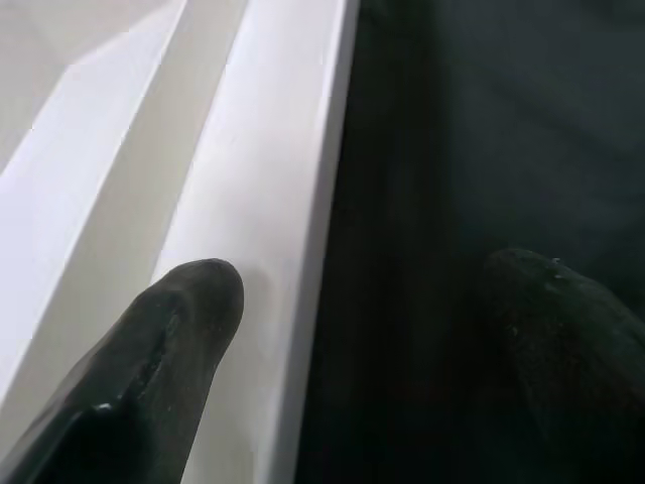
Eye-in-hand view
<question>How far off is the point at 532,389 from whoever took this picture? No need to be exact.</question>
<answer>0.08 metres</answer>
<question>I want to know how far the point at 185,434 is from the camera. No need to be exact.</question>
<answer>0.07 metres</answer>
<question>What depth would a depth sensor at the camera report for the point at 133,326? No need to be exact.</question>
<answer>0.06 metres</answer>
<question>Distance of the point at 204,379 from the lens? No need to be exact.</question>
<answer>0.08 metres</answer>
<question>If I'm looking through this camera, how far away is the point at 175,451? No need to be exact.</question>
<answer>0.07 metres</answer>
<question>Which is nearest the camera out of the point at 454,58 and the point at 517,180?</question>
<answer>the point at 517,180</answer>
